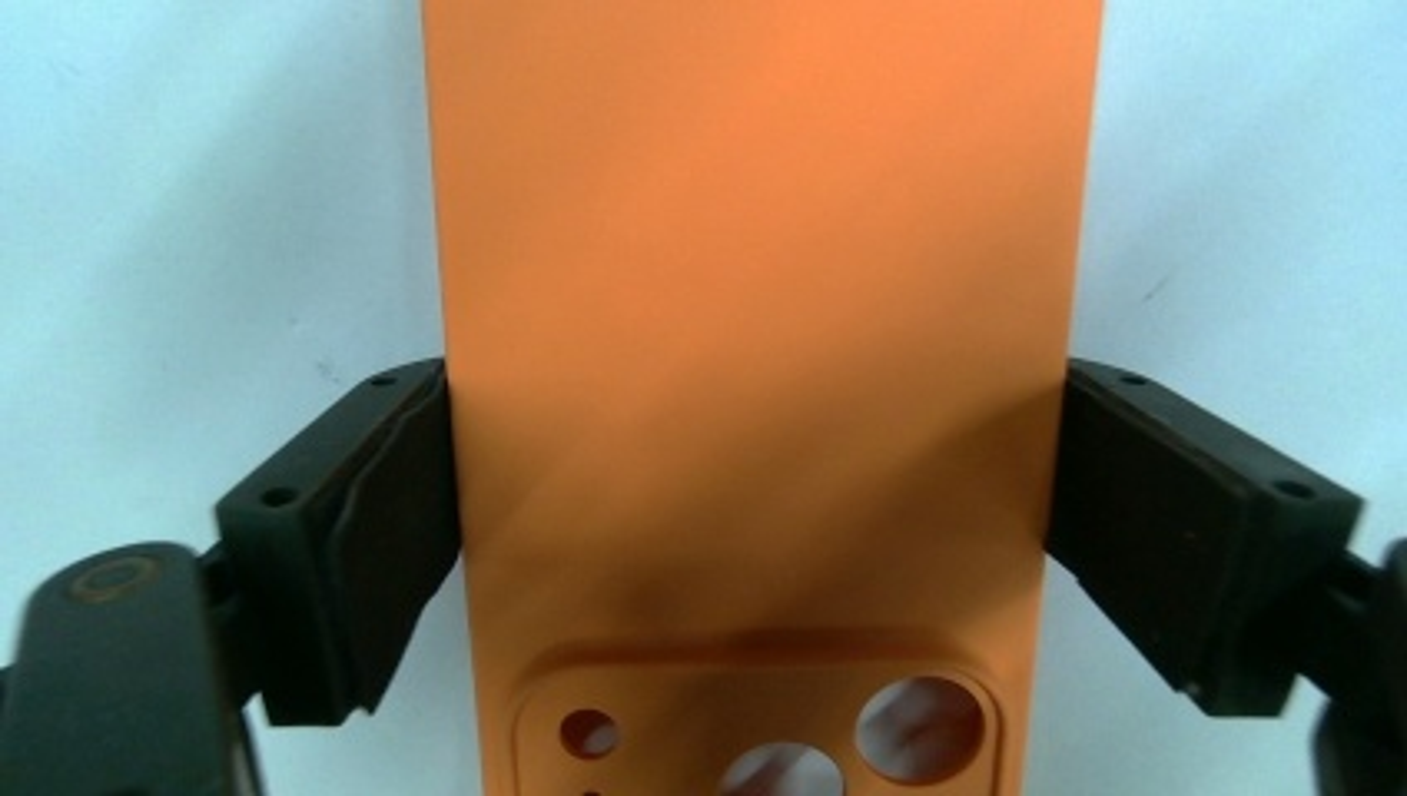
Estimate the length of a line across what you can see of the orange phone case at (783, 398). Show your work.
True span: about 6.9 cm
Opposite edges: (452, 398), (1056, 398)
Span in pixels = 1056 - 452 = 604 px
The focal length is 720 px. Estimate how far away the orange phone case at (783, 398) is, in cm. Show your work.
Distance = focal length * true span / span in pixels = 720 * 6.9 / 604 = 8.2 cm
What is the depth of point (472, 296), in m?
0.08
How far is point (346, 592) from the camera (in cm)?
6.3
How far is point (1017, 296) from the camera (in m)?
0.08
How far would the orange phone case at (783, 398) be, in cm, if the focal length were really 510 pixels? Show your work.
Distance = focal length * true span / span in pixels = 510 * 6.9 / 604 = 5.8 cm
